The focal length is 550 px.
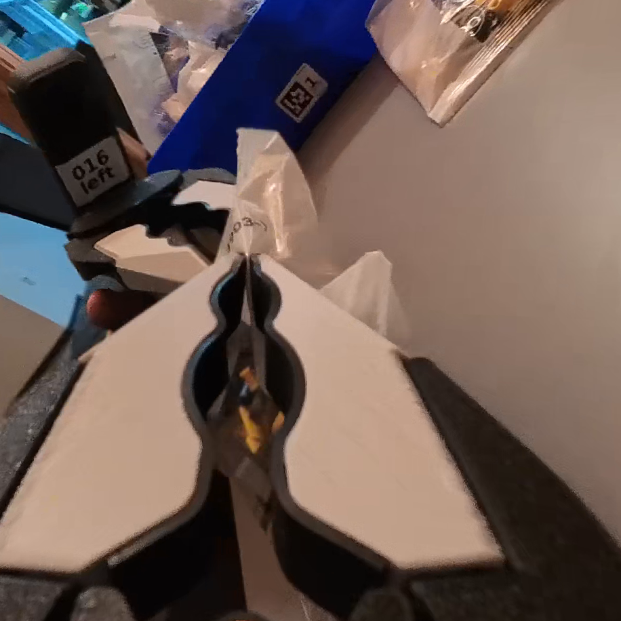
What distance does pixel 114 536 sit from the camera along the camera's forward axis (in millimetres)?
65

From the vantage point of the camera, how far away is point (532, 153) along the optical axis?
27.4 centimetres

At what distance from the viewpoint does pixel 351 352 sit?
0.100m

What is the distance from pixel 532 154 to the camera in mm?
273

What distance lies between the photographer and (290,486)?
7.4 centimetres

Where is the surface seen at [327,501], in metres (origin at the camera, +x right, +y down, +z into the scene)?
(0.002, 0.025, 0.072)

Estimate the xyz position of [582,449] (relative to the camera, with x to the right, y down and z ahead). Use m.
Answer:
(0.086, 0.045, 0.185)

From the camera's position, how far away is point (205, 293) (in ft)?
0.372

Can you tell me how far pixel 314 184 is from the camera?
1.445ft

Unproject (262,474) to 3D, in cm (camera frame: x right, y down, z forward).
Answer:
(-2.7, 8.4, 27.9)

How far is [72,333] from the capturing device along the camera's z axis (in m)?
4.222

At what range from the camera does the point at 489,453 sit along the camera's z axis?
0.268ft
